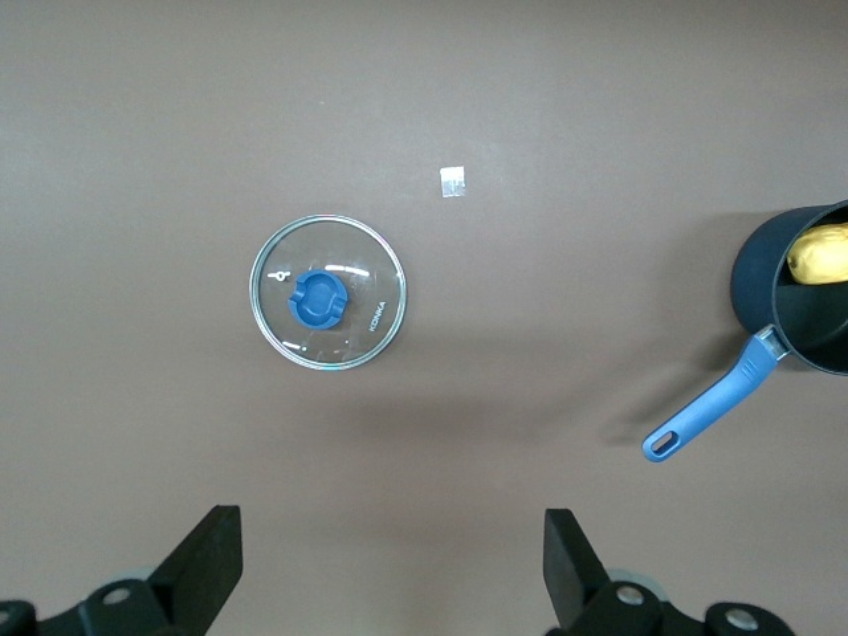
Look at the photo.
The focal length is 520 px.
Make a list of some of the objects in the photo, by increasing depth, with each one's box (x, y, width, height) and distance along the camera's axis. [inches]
1. yellow potato: [787, 224, 61, 61], 19.5 in
2. glass pot lid: [250, 215, 157, 155], 20.7 in
3. small white sticker: [440, 166, 25, 31], 21.4 in
4. blue saucepan: [643, 200, 205, 262], 21.9 in

